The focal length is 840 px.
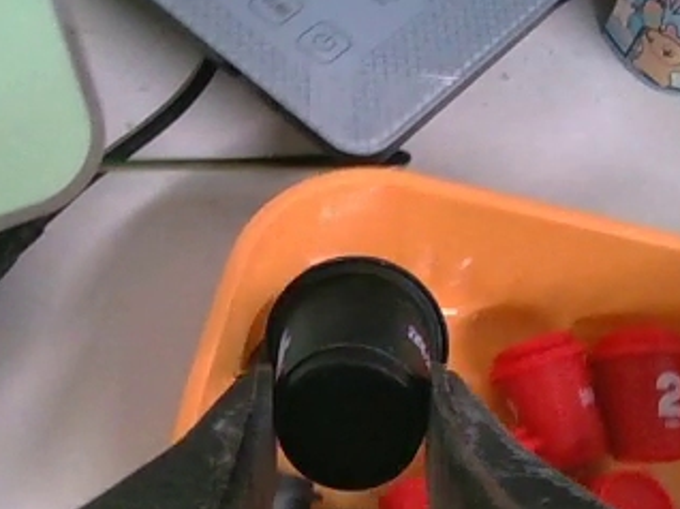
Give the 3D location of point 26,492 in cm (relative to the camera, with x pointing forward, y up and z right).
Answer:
(27.6, -8.1, -10.7)

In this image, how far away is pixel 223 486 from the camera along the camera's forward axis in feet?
0.307

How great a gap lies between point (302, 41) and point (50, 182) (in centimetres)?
11.3

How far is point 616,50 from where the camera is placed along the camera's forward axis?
0.408 metres

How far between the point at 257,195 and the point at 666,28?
0.635 feet

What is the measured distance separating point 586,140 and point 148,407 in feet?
0.740

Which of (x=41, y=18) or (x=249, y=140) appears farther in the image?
(x=249, y=140)

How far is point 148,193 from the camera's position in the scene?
0.341 m

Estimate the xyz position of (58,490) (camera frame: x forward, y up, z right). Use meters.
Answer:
(0.277, -0.081, -0.096)

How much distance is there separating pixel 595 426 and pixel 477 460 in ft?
0.660

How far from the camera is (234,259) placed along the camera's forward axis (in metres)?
0.255

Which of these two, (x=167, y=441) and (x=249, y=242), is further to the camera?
(x=167, y=441)

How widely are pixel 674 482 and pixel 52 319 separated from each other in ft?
0.777

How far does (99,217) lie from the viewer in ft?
1.092

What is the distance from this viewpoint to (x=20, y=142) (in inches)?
10.42

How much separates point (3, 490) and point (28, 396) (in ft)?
0.112

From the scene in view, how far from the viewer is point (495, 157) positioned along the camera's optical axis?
14.63 inches

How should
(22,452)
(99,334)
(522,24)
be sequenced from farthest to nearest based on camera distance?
(522,24) > (99,334) > (22,452)

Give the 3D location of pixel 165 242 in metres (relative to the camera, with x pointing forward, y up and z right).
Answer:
(0.330, 0.004, -0.069)

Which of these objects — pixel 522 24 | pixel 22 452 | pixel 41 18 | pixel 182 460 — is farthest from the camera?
pixel 522 24

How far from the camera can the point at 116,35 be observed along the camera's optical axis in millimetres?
379

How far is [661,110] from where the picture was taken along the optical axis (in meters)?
0.397

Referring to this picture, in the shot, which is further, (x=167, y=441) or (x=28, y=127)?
(x=167, y=441)
